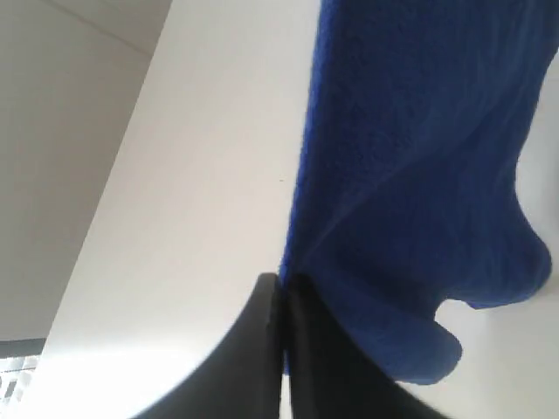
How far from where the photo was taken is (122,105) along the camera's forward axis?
91.6 centimetres

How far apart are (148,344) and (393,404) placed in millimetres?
547

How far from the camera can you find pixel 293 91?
0.494 m

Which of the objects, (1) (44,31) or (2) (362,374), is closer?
(2) (362,374)

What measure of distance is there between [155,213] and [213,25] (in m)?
0.280

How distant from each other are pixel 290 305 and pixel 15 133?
0.845 metres

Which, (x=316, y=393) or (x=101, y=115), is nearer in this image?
(x=316, y=393)

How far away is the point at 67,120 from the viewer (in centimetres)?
84.3

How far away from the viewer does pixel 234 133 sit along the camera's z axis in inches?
21.25

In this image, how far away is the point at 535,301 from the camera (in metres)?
0.309

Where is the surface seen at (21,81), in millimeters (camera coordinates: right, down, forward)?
(-455, -193, 771)

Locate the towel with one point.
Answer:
(419,175)

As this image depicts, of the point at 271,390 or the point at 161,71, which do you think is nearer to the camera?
the point at 271,390

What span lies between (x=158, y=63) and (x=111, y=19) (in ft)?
0.828

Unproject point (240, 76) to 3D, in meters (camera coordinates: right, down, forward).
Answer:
(-0.048, -0.147, 0.557)

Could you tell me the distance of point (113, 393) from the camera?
0.568 meters

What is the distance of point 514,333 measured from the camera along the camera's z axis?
31.2cm

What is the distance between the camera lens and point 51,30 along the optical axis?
783mm
